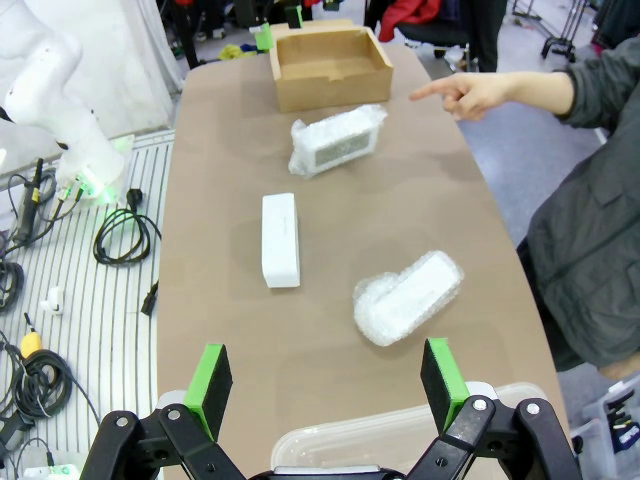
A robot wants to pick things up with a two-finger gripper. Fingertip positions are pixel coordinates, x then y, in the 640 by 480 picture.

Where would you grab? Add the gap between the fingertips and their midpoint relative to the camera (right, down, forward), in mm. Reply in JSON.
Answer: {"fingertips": [[259, 243], [305, 239]], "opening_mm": 69, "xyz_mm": [-56, -9, 537]}

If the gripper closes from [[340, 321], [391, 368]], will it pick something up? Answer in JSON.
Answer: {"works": false, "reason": "slips"}

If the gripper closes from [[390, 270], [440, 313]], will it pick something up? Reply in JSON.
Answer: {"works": true}

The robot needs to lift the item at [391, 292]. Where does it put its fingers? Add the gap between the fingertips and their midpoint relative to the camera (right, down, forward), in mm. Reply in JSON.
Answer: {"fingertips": [[384, 273], [433, 316]], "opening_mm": 89, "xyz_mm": [118, 63, 476]}

